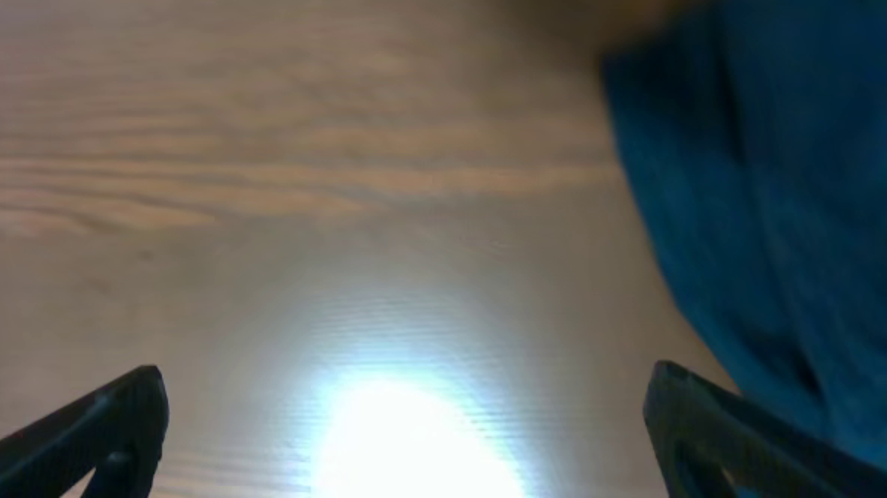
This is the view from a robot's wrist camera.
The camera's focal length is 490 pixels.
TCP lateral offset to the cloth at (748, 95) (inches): 6.7 right
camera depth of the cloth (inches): 9.4
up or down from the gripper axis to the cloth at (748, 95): up
